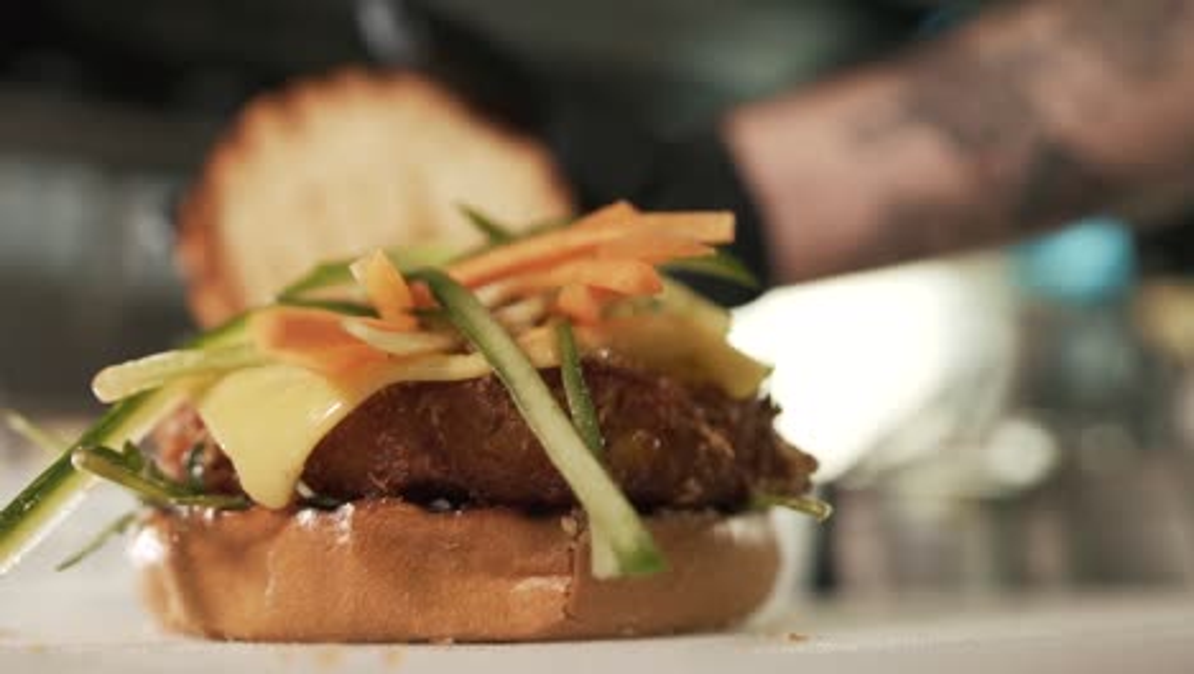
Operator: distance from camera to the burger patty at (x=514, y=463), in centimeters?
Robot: Measured from the camera, the burger patty at (x=514, y=463) is 30.5 centimeters away.
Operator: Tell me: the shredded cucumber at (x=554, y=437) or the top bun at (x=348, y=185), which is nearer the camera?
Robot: Comparing the shredded cucumber at (x=554, y=437) with the top bun at (x=348, y=185), the nearer to the camera is the shredded cucumber.
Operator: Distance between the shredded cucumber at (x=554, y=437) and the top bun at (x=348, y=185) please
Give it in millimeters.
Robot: As the crow flies, the shredded cucumber at (x=554, y=437) to the top bun at (x=348, y=185) is 256 millimeters.
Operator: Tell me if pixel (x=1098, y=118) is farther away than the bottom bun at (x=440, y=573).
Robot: yes
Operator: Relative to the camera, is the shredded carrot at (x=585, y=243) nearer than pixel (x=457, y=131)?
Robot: yes
